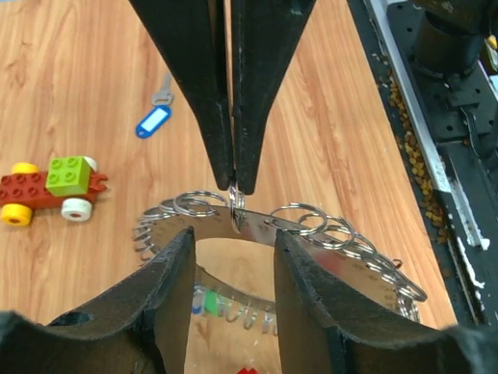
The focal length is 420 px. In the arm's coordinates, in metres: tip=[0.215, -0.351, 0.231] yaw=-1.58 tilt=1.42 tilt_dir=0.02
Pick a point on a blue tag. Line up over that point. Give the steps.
Blue tag: at (152, 120)
Where the gripper would land: (283, 346)
Offset right in the picture ≈ -0.131 m
Offset up in the picture ≈ 0.237 m
Picture right, in the arm's axes = (cos(yaw), sin(yaw)) = (cos(-1.58), sin(-1.58)) = (-0.009, -1.000)
Picture up, in the arm's axes = (-sin(yaw), cos(yaw)) = (1.000, -0.009)
Move = offset right × picture right + offset up × picture up = -0.131 × (-0.009, -1.000) + 0.237 × (1.000, -0.009) = (0.238, 0.129) m
Goal = tip + move = (0.215, -0.351) + (0.238, 0.129) = (0.453, -0.222) m
Distance to move = √(0.238² + 0.129²) = 0.271 m
Already lined up (within 0.02 m)? 0.271 ≥ 0.02, so no
